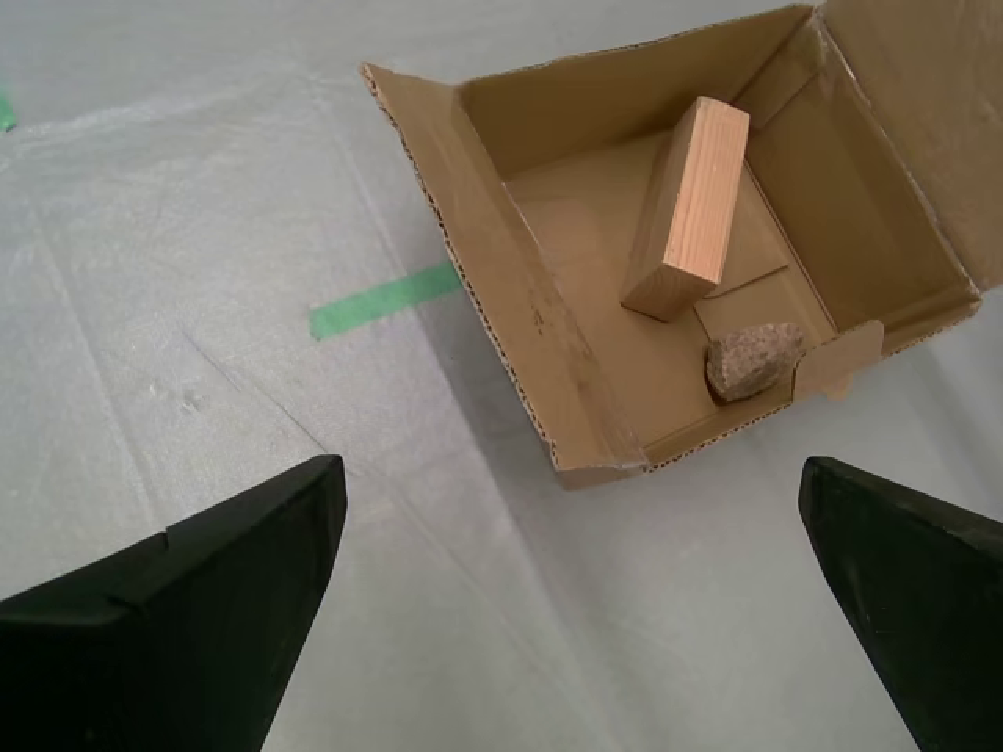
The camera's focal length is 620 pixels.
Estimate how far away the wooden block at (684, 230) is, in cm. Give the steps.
Physical size ≈ 13.9 cm
Endpoints: (661, 320), (718, 101)
Size in the image = √((718 - 661)² + (320 - 101)²) = 226 px
Distance from the camera = focal length · physical size / size in the image = 620 · 13.9 / 226 = 38.1 cm
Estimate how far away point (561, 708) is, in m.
0.335
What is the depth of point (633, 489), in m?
0.377
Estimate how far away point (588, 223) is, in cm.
41.1
